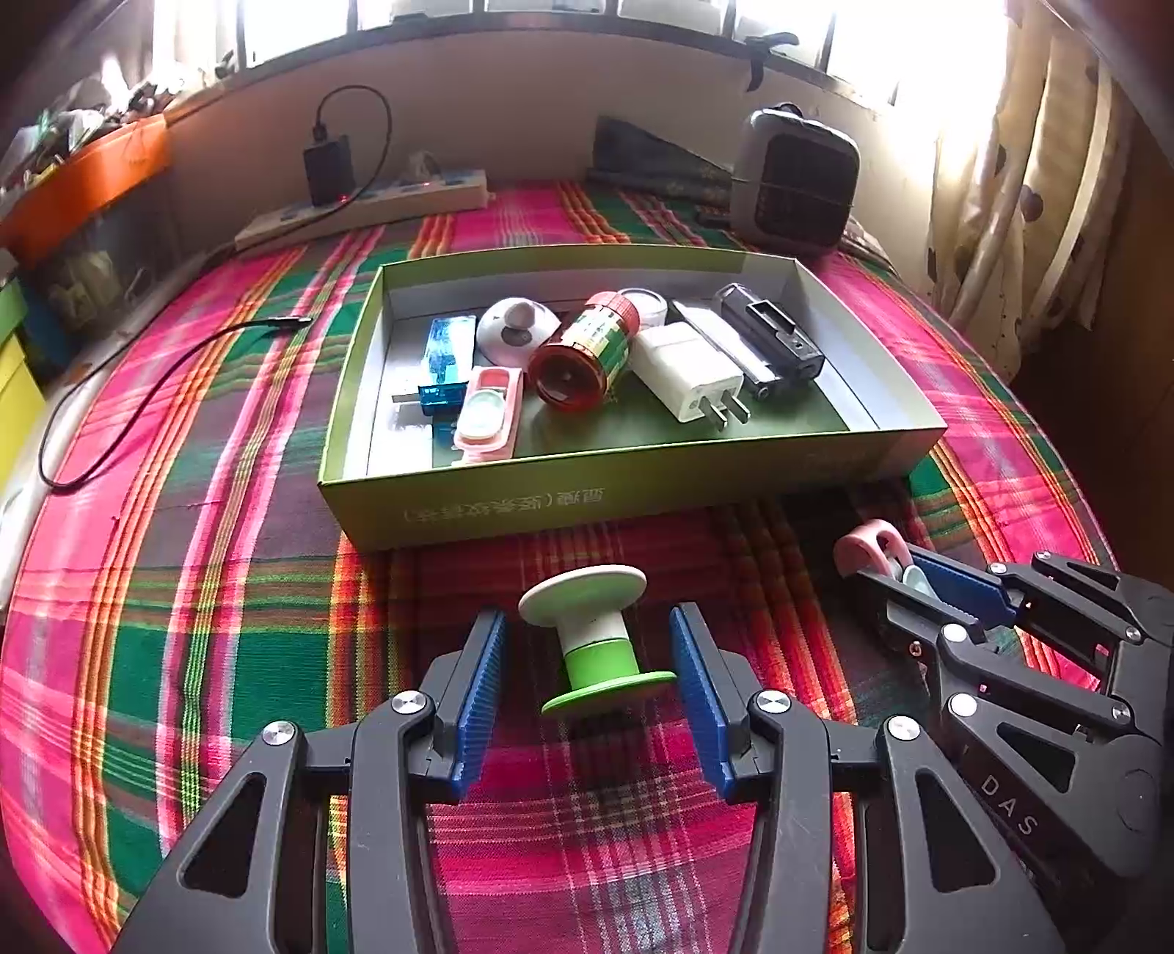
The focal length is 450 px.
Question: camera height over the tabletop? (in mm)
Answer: 127 millimetres.

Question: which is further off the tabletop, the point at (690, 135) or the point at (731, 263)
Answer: The point at (690, 135).

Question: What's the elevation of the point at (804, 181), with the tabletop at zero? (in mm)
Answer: 76 millimetres.

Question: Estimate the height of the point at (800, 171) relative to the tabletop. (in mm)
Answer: 83 millimetres.

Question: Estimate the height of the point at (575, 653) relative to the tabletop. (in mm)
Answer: 19 millimetres.

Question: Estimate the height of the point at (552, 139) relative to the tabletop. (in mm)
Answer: 51 millimetres.

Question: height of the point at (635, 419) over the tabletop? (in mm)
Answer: 0 millimetres.

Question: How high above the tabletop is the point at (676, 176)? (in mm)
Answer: 24 millimetres.

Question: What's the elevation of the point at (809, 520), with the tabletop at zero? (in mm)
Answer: 0 millimetres.

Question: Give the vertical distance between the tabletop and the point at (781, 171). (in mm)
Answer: 78 millimetres.

